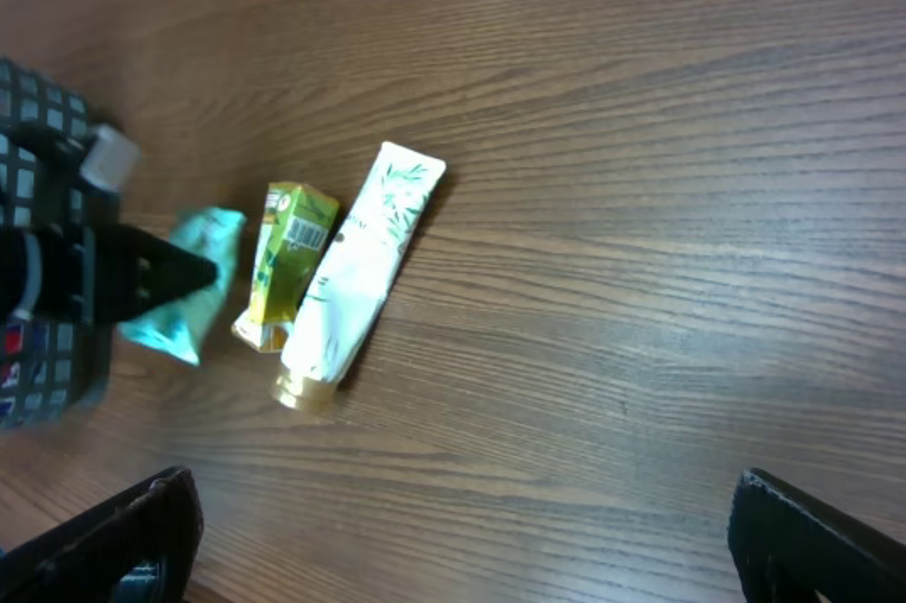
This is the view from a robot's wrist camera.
Is the gripper's horizontal pixel coordinate smaller or larger than the teal packet at (171,326)'s, when x is measured from the left edge of the camera image?
1) smaller 2) larger
2
Of the two sideways gaps around the teal packet at (171,326), is the gap to the left border the larger one?
1) no 2) yes
1
If the green packet at (303,211) were removed, would the number of items to the left of the gripper, from the camera's view, go down?
1) no 2) yes
2
Reading the image line by line, starting at the top like a page of text, which of the green packet at (303,211) or the teal packet at (171,326) comes later?
1) the green packet 2) the teal packet
2
